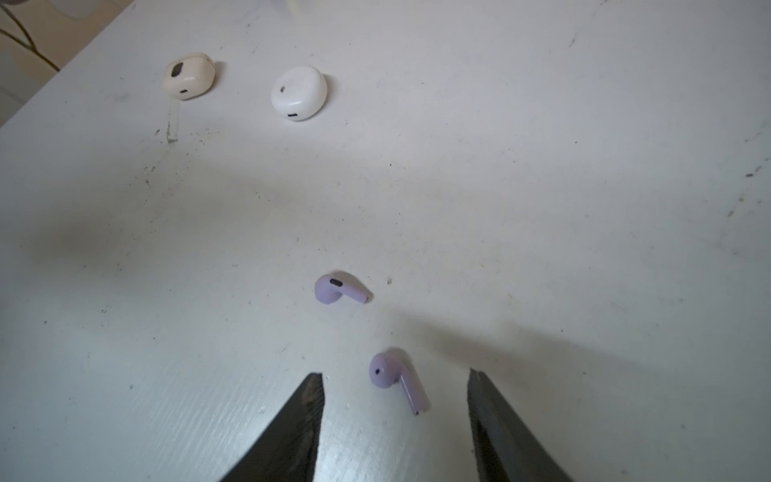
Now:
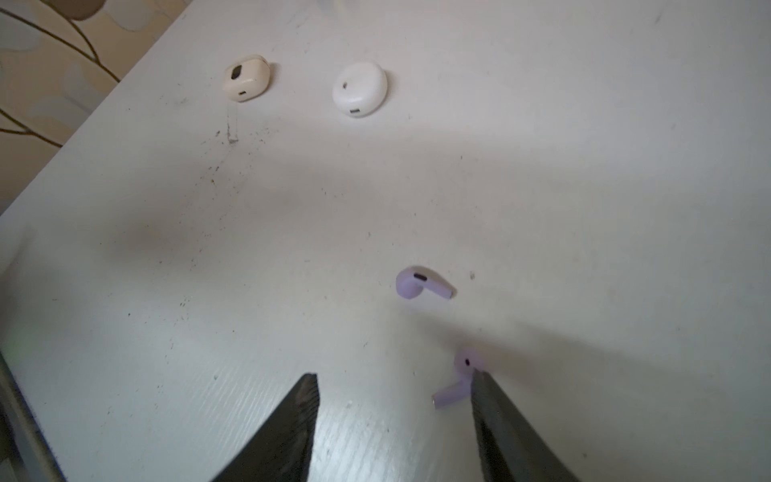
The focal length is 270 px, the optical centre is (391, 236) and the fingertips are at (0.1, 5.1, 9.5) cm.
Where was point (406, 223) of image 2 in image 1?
[333, 228]
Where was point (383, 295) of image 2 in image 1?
[305, 300]
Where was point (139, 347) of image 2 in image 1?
[53, 357]
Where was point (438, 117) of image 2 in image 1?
[373, 123]
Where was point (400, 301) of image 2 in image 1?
[319, 306]
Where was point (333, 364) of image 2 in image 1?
[251, 370]
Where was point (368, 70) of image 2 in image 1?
[306, 75]
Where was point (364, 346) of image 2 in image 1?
[282, 351]
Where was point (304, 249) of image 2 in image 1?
[232, 254]
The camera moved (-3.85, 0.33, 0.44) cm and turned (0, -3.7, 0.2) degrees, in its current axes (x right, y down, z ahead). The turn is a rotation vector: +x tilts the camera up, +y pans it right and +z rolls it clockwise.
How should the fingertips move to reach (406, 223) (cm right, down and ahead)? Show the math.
Same point in image 1: (333, 228)
Lens distortion: small
With the camera's turn undone = (333, 228) rotated by (0, 3.7, -0.2) degrees = (351, 228)
Parallax in x = 351 - 406 = -55 px
Pixels from centre = 351 - 391 = -40 px
Depth = (focal length × move right - pixels from centre × move ahead) / parallax = (270 × (-3.85) - (-40) × 0.44) / (-55) = (-1039.5 - (-17.6)) / (-55) = -1021.9 / (-55) = 18.6 cm
Right of the camera = (x - centre x) × depth / focal length = (406 - 391) × 18.6 / 270 = 1.0 cm
Down from the camera = (y - centre y) × depth / focal length = (223 - 236) × 18.6 / 270 = -0.9 cm
Offset = (right, down, depth) - fingertips = (1.0, -0.9, 18.6) - (0.1, 5.1, 9.5) = (0.9, -6.0, 9.1) cm
Between the fingers? no
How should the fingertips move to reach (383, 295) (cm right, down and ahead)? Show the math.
Same point in image 1: (305, 300)
Lens distortion: small
With the camera's turn undone = (305, 300) rotated by (0, 3.7, -0.2) degrees = (324, 299)
Parallax in x = 324 - 383 = -59 px
Pixels from centre = 324 - 391 = -67 px
Depth = (focal length × move right - pixels from centre × move ahead) / parallax = (270 × (-3.85) - (-67) × 0.44) / (-59) = (-1039.5 - (-29.48)) / (-59) = -1010.02 / (-59) = 17.1 cm
Right of the camera ≈ -0.5 cm
Down from the camera ≈ 3.5 cm
Offset = (right, down, depth) - fingertips = (-0.5, 3.5, 17.1) - (0.1, 5.1, 9.5) = (-0.6, -1.6, 7.6) cm
Between the fingers? no
